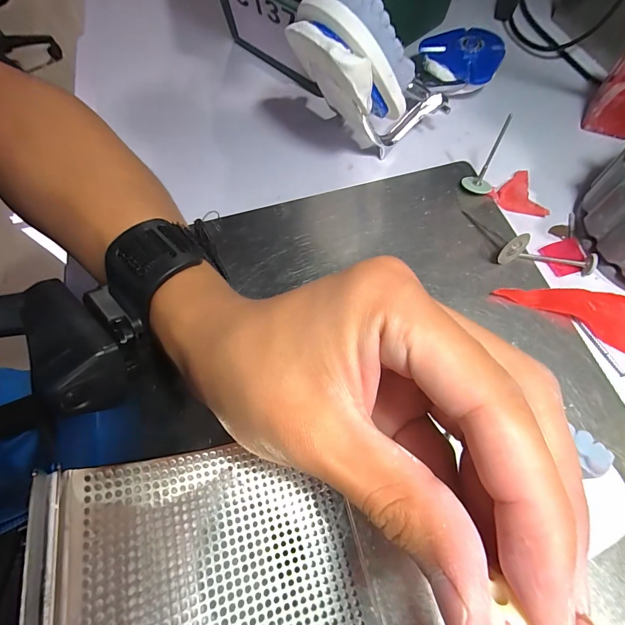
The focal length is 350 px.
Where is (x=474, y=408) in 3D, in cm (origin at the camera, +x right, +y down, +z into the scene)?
(4.0, 2.4, 8.5)

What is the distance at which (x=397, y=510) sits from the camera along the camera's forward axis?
9.1 cm

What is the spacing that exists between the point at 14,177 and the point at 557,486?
0.899 ft

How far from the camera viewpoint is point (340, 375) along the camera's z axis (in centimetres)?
10.7

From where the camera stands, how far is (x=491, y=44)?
266mm

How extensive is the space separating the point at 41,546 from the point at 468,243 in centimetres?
24.8

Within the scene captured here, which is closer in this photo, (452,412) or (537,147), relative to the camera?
(452,412)

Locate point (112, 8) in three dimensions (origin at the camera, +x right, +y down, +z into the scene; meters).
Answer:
(-0.523, -0.795, 0.909)

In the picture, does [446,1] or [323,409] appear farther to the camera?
[446,1]

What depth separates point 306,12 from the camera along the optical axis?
0.181m

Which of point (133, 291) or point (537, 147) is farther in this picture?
point (537, 147)

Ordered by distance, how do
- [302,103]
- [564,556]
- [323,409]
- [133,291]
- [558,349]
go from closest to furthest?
1. [564,556]
2. [323,409]
3. [133,291]
4. [558,349]
5. [302,103]

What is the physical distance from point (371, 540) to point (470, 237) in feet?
0.600

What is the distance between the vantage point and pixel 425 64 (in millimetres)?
272

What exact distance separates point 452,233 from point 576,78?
19.7 centimetres

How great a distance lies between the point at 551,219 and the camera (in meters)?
0.227

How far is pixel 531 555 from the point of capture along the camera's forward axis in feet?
0.243

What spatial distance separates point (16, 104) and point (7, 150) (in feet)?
0.102

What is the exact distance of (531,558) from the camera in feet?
0.242

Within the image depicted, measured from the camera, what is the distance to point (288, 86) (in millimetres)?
299

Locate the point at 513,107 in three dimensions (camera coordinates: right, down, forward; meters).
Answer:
(0.157, -0.160, 0.272)

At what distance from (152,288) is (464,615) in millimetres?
148

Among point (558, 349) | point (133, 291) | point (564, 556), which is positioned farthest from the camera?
point (558, 349)
